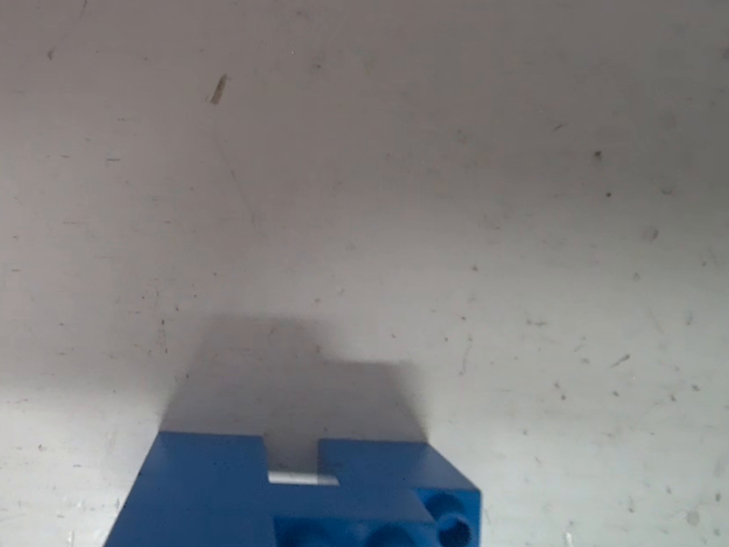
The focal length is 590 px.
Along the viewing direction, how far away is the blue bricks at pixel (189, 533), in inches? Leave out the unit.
3.9
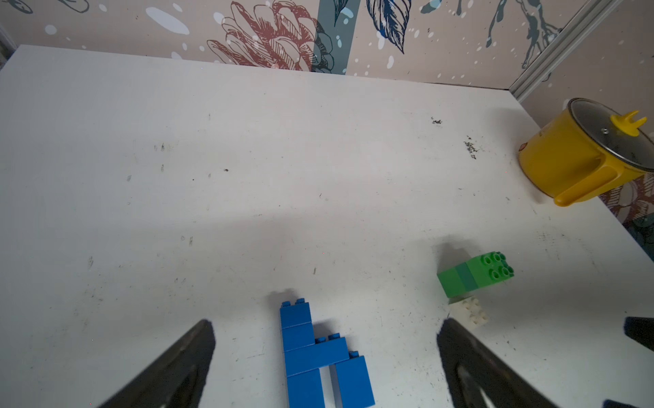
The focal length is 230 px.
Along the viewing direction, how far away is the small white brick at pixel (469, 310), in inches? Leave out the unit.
11.7
